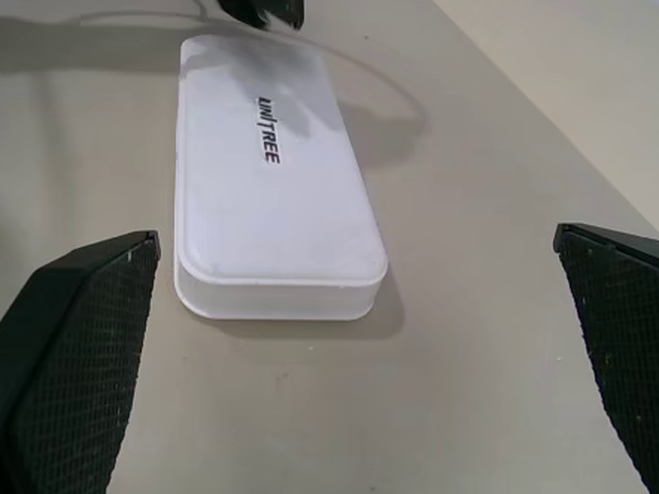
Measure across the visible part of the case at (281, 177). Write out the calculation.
Physical span ≈ 9.0 cm
Edges: (176, 177), (361, 177)
Span in the image = 361 − 176 = 185 px
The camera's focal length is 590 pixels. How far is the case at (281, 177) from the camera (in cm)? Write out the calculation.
Distance = focal length × physical span ÷ span in the image = 590 × 9.0 ÷ 185 = 28.7 cm
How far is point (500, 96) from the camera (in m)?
0.465
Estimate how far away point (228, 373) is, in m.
0.222
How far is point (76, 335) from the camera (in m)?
0.069
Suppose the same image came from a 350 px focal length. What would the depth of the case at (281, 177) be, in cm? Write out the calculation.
Distance = focal length × physical span ÷ span in the image = 350 × 9.0 ÷ 185 = 17.0 cm
